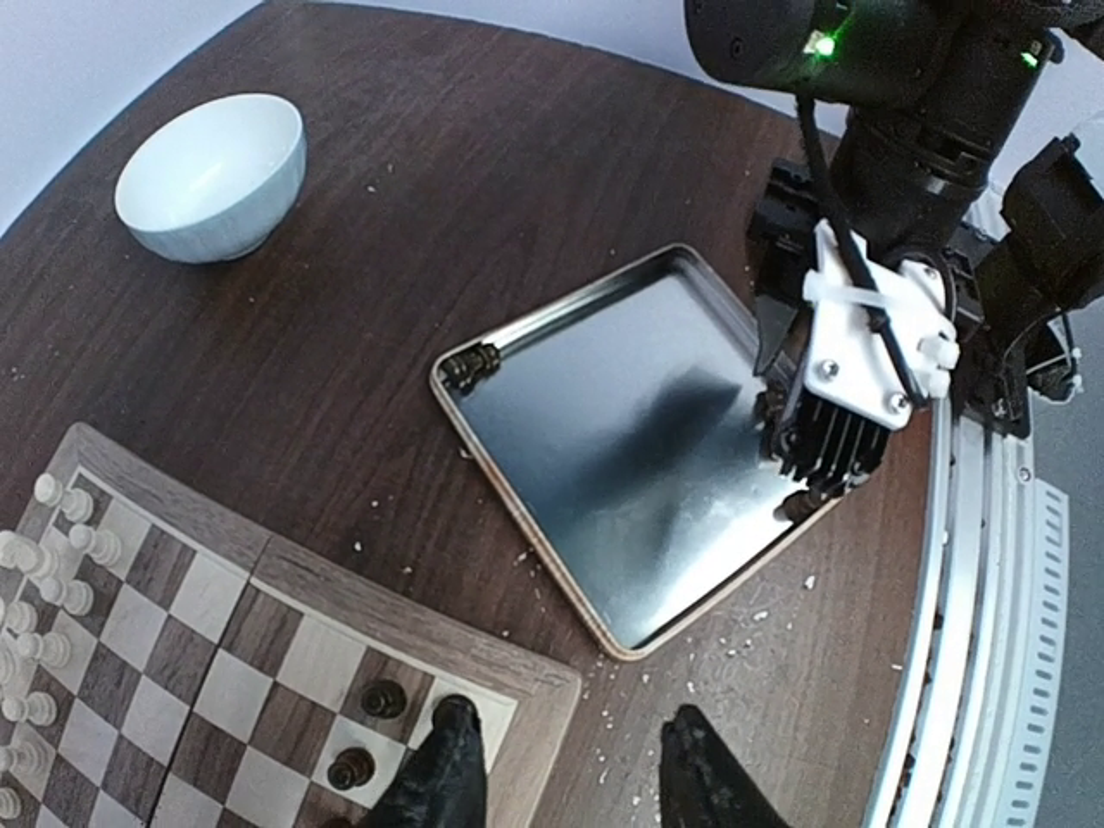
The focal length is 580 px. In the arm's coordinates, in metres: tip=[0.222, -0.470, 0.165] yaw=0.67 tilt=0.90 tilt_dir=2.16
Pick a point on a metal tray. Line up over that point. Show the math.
Metal tray: pixel (611, 426)
Spot straight below the gripper: (540, 717)
Error right in the image ~ 0.033 m
Error up in the image ~ 0.136 m
Image right, in the arm's axes = (cos(yaw), sin(yaw)) = (cos(0.67), sin(0.67)) = (0.784, 0.621)
Image up, in the arm's axes = (-sin(yaw), cos(yaw)) = (-0.621, 0.784)
Move = error right * image right + error up * image up = 0.033 * (0.784, 0.621) + 0.136 * (-0.621, 0.784) = (-0.059, 0.127) m
Goal = tip + move = (0.222, -0.470) + (-0.059, 0.127) = (0.163, -0.343) m
Length of the move = sqrt((-0.059)**2 + 0.127**2) = 0.140 m
Lined up before the move (within 0.02 m)? 0.140 >= 0.02, so no
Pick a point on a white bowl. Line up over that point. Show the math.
White bowl: pixel (213, 181)
Spot straight below the gripper: (540, 717)
Error right in the image ~ -0.220 m
Error up in the image ~ 0.281 m
Image right, in the arm's axes = (cos(yaw), sin(yaw)) = (cos(0.67), sin(0.67)) = (0.784, 0.621)
Image up, in the arm's axes = (-sin(yaw), cos(yaw)) = (-0.621, 0.784)
Move = error right * image right + error up * image up = -0.220 * (0.784, 0.621) + 0.281 * (-0.621, 0.784) = (-0.347, 0.084) m
Goal = tip + move = (0.222, -0.470) + (-0.347, 0.084) = (-0.125, -0.386) m
Length of the move = sqrt((-0.347)**2 + 0.084**2) = 0.357 m
Lined up before the move (within 0.02 m)? 0.357 >= 0.02, so no
